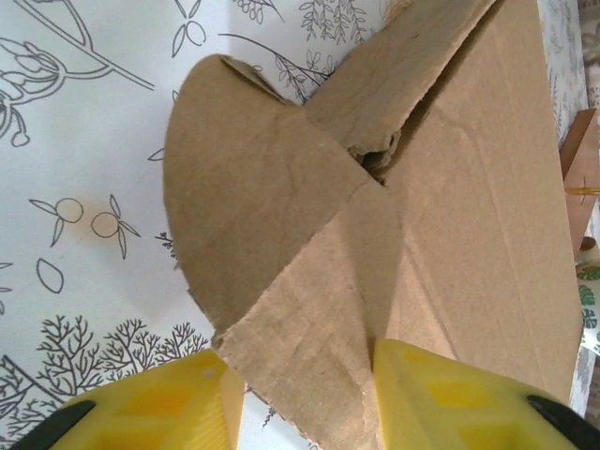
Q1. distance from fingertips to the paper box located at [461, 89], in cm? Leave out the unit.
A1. 11.1

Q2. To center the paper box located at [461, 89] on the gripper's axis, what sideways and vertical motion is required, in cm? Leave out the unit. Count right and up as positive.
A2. (5.7, 5.8)

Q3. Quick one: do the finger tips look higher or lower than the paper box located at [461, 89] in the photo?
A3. lower

